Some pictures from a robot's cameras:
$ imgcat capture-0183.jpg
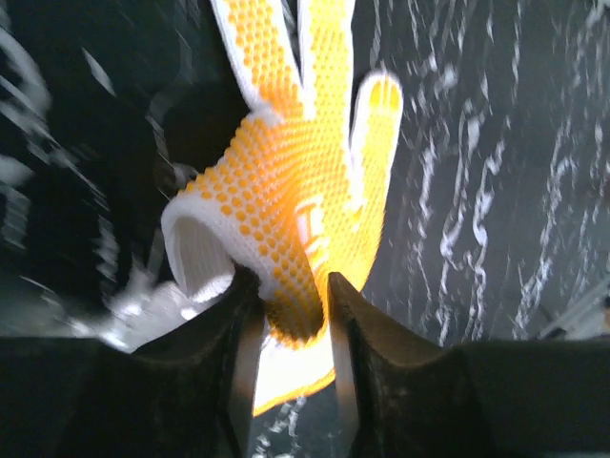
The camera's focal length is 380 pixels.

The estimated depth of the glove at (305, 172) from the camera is 6.0 inches.
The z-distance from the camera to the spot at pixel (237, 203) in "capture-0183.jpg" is 4.8 inches.
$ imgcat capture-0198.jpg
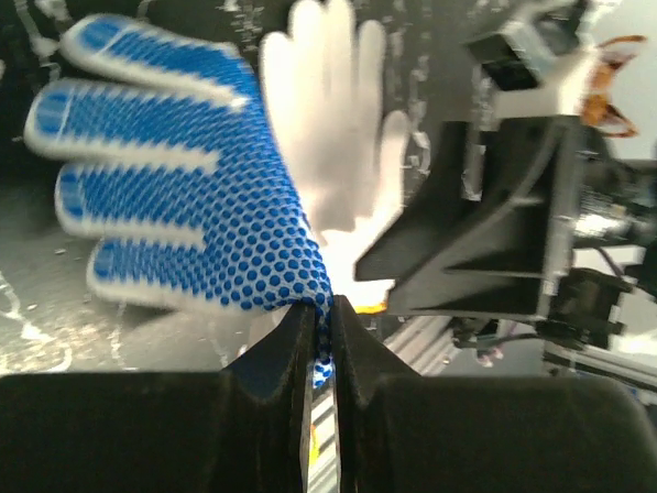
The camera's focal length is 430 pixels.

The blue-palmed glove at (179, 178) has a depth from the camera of 5.8 inches.
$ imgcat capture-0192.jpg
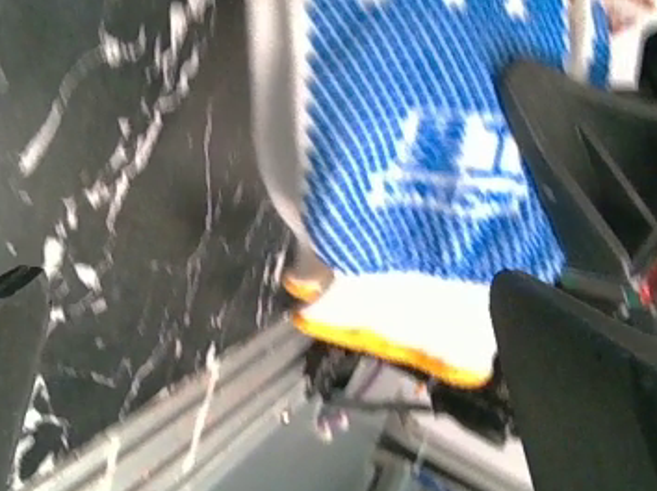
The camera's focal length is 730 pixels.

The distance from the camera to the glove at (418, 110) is 8.4 inches.
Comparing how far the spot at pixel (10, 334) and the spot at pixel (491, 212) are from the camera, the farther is the spot at pixel (491, 212).
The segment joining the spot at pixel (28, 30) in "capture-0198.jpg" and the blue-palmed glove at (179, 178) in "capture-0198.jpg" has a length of 3.6 inches.
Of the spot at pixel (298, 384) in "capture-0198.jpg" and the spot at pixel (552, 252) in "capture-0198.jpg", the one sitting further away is the spot at pixel (552, 252) in "capture-0198.jpg".
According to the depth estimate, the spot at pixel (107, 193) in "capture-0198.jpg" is 6.3 inches from the camera.
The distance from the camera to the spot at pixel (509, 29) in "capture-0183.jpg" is 9.4 inches.
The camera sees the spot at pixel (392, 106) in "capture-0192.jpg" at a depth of 8.3 inches.
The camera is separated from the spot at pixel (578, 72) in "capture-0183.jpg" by 12.5 inches.
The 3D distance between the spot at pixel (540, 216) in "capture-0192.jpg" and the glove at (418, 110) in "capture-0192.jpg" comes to 2.4 inches.
